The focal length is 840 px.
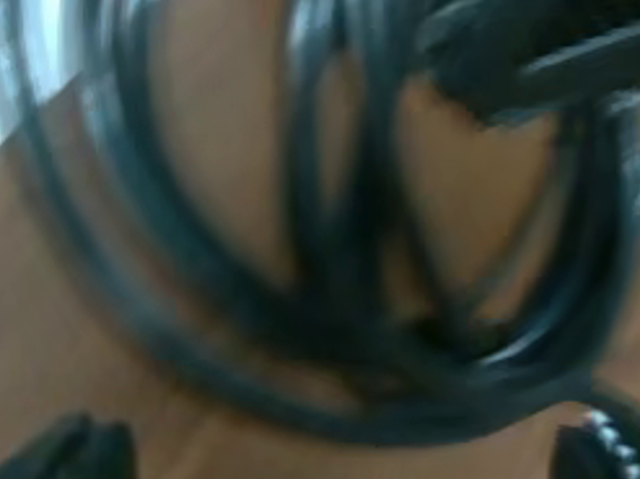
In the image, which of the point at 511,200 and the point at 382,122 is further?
the point at 511,200

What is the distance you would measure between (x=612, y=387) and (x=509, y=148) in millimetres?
222

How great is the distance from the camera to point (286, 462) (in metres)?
0.480

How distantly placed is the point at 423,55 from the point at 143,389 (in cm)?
42.1

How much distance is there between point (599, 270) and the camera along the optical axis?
17.6cm

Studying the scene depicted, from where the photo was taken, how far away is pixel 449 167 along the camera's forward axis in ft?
2.079

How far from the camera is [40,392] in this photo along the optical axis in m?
0.543

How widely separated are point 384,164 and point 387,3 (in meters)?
0.026

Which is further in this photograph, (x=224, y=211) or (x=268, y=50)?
(x=268, y=50)

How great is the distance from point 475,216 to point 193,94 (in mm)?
305

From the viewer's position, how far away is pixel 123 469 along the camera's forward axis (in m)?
0.099

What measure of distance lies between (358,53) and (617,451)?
7.5cm

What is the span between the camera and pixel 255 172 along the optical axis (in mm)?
668

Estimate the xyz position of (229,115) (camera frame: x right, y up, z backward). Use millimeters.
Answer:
(-78, 109, -731)

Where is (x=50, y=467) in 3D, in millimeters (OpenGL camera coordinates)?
(-24, -20, -79)

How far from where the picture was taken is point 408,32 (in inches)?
5.34

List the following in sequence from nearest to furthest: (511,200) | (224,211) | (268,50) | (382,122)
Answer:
(382,122) < (511,200) < (224,211) < (268,50)

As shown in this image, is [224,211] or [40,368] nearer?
[40,368]

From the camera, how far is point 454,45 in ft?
0.491

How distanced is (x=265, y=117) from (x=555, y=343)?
56.6cm

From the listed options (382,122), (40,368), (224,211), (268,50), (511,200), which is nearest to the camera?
(382,122)

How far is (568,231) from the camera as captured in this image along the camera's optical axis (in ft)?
0.579

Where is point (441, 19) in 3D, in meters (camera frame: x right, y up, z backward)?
(0.022, 0.040, -0.150)
